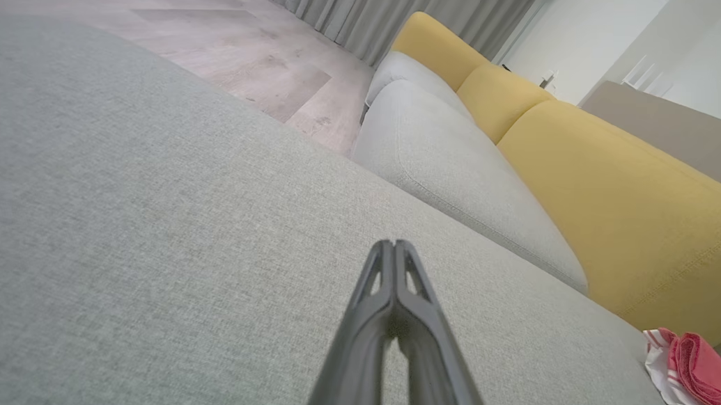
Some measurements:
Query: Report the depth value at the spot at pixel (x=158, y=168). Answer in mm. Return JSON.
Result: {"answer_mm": 225}
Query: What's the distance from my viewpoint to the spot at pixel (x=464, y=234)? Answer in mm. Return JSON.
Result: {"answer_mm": 421}
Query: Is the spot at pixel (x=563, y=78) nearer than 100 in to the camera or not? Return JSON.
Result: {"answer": true}
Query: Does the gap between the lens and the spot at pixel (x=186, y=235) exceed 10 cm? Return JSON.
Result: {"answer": true}
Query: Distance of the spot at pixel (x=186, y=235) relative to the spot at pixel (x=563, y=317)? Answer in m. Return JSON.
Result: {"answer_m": 0.38}
